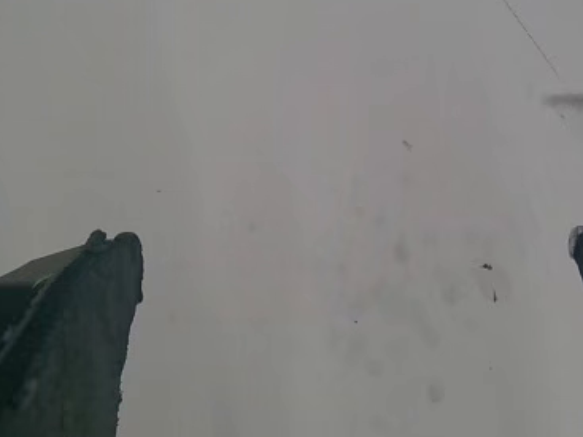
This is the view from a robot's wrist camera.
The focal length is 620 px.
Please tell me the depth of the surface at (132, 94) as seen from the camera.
It's roughly 0.185 m from the lens.

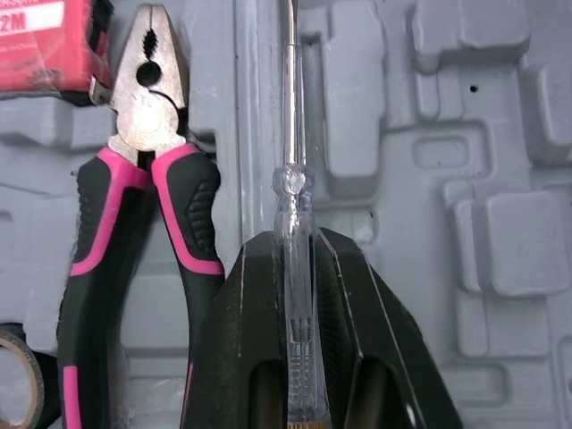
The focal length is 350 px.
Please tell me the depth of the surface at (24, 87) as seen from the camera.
It's roughly 0.122 m from the lens.

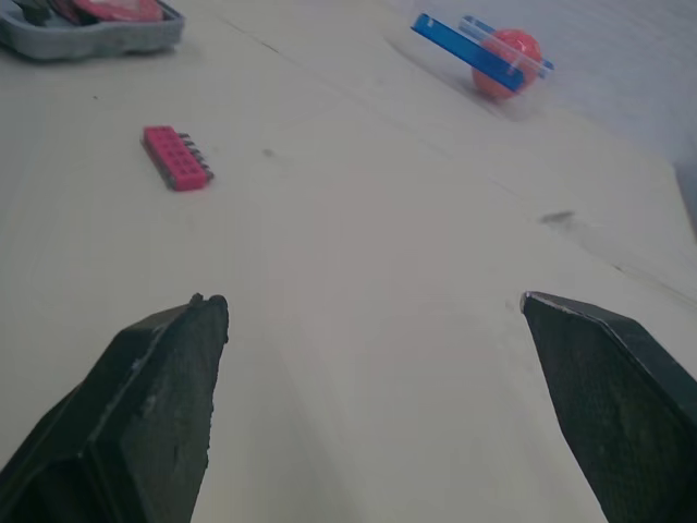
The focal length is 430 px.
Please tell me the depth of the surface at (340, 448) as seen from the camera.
It's roughly 0.148 m from the lens.

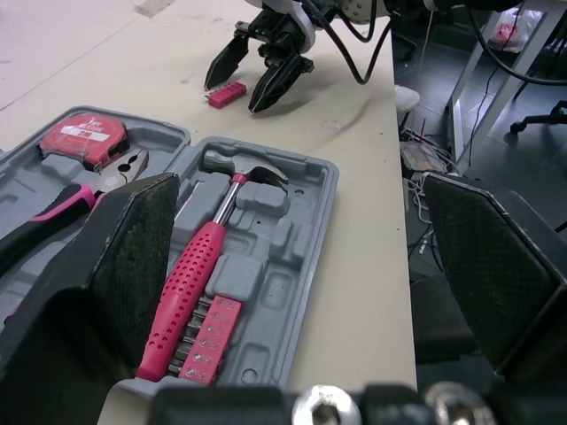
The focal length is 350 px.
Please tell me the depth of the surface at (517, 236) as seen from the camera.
It's roughly 0.063 m from the lens.

